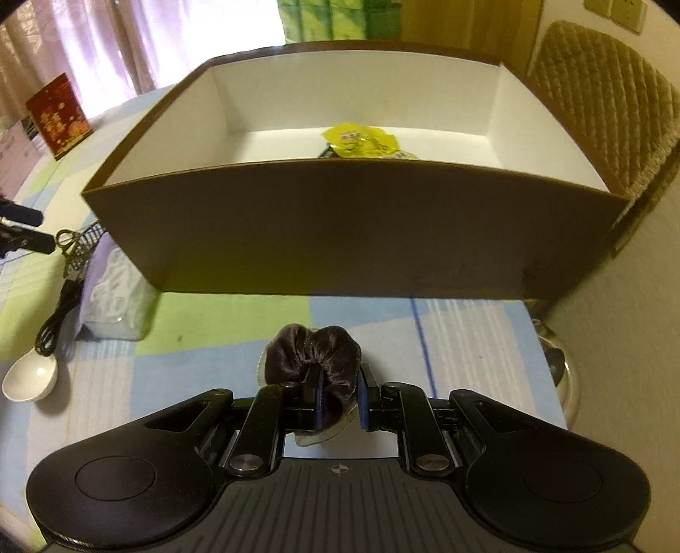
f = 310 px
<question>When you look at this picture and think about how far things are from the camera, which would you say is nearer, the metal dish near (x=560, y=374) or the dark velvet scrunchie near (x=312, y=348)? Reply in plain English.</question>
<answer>Weighing the metal dish near (x=560, y=374) against the dark velvet scrunchie near (x=312, y=348) for camera distance, the nearer is the dark velvet scrunchie.</answer>
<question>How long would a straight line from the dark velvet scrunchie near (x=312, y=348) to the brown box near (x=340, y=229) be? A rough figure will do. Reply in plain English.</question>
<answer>The distance from the dark velvet scrunchie near (x=312, y=348) to the brown box near (x=340, y=229) is 8 centimeters.</answer>
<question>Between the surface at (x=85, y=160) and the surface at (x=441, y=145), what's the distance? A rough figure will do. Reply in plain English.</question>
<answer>Taking depth into account, the surface at (x=85, y=160) and the surface at (x=441, y=145) are 59 centimeters apart.</answer>
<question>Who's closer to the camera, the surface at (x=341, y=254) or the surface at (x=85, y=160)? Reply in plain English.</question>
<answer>Measured from the camera, the closer of the surface at (x=341, y=254) and the surface at (x=85, y=160) is the surface at (x=341, y=254).</answer>
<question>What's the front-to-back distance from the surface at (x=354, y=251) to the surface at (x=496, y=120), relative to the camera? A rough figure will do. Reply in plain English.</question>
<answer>Taking the surface at (x=354, y=251) as the reference, the surface at (x=496, y=120) is farther away by 12 centimeters.</answer>
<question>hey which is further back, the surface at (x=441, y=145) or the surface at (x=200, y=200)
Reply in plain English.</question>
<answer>Between the surface at (x=441, y=145) and the surface at (x=200, y=200), the one lying at greater depth is the surface at (x=441, y=145).</answer>
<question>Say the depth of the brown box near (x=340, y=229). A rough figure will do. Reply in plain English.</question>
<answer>The distance from the camera to the brown box near (x=340, y=229) is 17 centimeters.</answer>
